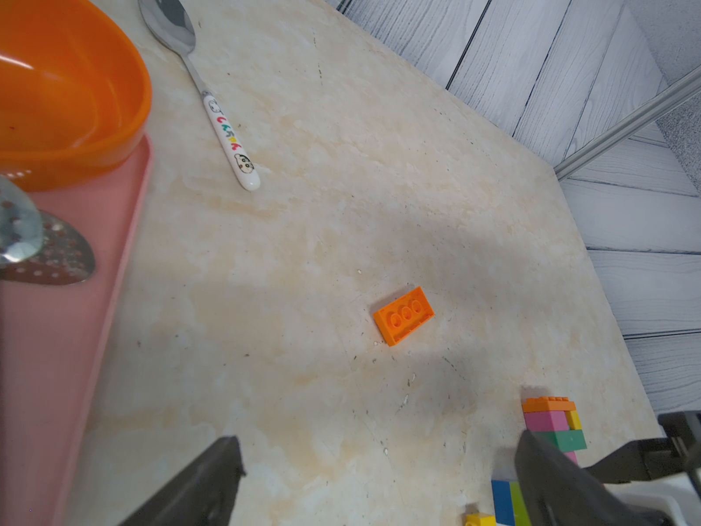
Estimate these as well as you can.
Sideways move to line up with the orange brick at x=407, y=313, please. Roughly is fine. Reply in plain English. -> 3 centimeters to the right, roughly.
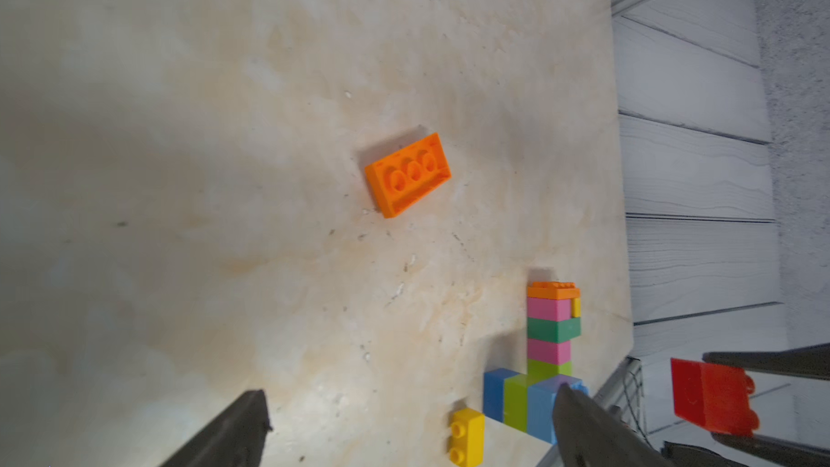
Sideways move to line up with the small red lego brick at x=713, y=389, please. Roughly is fine. Reply in plain English. -> 16 centimeters to the right, roughly.
